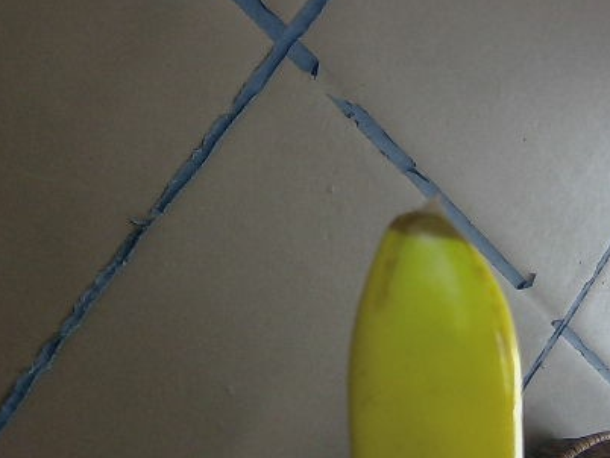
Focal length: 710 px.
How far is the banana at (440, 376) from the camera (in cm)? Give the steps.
Actual size ≈ 3.9 cm
Endpoints: (349, 376), (519, 376)
Size in pixels = 519 - 349 = 170 px
Distance = focal length · actual size / size in pixels = 710 · 3.9 / 170 = 16.3 cm
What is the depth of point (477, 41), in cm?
43.1
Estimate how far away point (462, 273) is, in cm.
16.1
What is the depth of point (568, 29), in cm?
48.7
